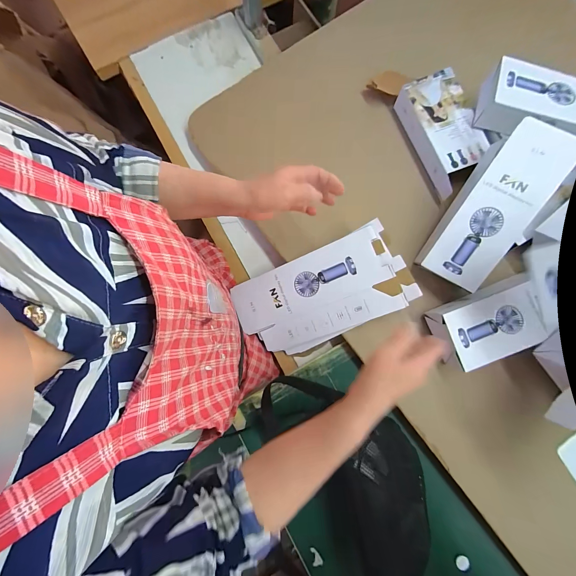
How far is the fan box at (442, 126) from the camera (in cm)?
50.9
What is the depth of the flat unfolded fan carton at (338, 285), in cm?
48.0
